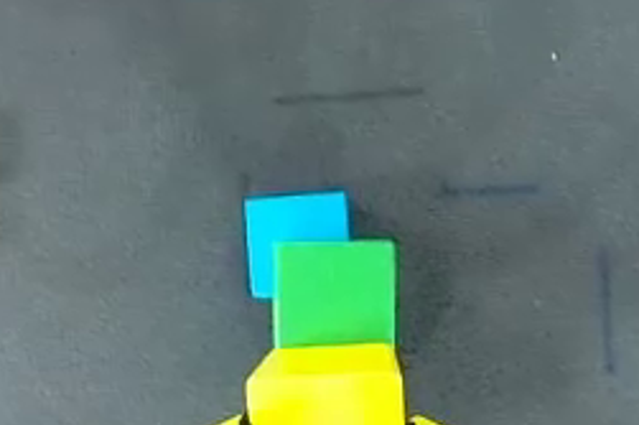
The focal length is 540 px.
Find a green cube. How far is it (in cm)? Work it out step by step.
Position in the image: (337, 286)
Endpoints: (272, 295), (392, 291)
Apparent size = sqrt((392 - 272)**2 + (295 - 291)**2) = 120 px
True size ~ 2.9 cm
Distance from the camera = focal length * true size / apparent size = 540 * 2.9 / 120 = 13.1 cm
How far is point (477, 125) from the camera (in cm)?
18.6
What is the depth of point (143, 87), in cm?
18.9
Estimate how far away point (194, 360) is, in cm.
18.6
